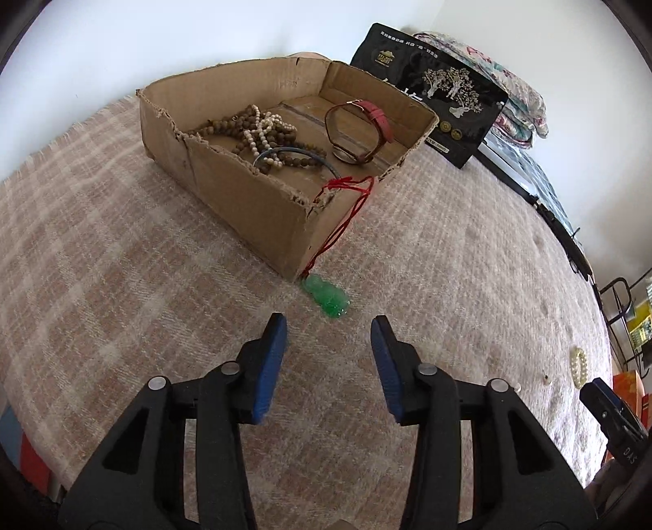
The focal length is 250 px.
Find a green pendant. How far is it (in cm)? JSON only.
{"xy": [329, 297], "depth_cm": 14.1}
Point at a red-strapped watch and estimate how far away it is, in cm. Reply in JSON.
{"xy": [345, 148], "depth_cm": 22.5}
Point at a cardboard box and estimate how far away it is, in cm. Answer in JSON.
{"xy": [275, 212], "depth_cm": 10.0}
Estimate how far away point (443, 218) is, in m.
0.225
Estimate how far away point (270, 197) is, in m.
0.094
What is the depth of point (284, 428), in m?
0.095
